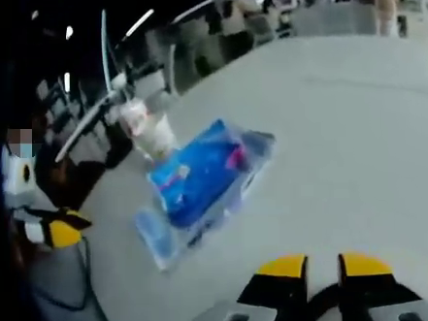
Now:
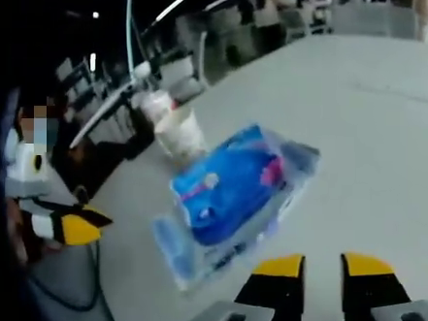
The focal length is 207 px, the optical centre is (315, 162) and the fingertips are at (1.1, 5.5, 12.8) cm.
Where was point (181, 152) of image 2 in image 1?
[157, 151]
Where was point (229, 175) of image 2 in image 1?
[199, 164]
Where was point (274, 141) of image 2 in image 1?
[236, 132]
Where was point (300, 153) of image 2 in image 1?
[257, 139]
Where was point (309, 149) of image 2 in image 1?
[264, 135]
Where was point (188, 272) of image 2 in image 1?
[166, 253]
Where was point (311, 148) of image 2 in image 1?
[265, 134]
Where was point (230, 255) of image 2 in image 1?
[201, 232]
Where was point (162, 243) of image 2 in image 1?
[143, 231]
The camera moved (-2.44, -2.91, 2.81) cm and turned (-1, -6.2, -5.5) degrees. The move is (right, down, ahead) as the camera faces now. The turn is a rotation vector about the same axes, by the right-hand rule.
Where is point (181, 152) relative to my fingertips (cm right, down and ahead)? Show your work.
Same point in image 1: (157, 151)
Lens distortion: too large to triangulate
Depth ≈ 24.4 cm
Right of the camera ≈ -18.8 cm
Down from the camera ≈ -1.4 cm
Offset = (right, down, depth) - fingertips = (-18.8, -1.4, 24.4) - (1.1, 5.5, 12.8) = (-19.9, -6.9, 11.6) cm
Between the fingers? no
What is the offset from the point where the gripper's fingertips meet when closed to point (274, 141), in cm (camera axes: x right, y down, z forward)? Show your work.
Same point in image 1: (236, 132)
Lens distortion: too large to triangulate
Depth ≈ 23.6 cm
Right of the camera = (x - centre x) · depth / focal length = (274 - 315) · 23.6 / 207 = -4.7 cm
Down from the camera = (y - centre y) · depth / focal length = (141 - 162) · 23.6 / 207 = -2.4 cm
Offset = (right, down, depth) - fingertips = (-4.7, -2.4, 23.6) - (1.1, 5.5, 12.8) = (-5.8, -7.9, 10.8) cm
Between the fingers? no
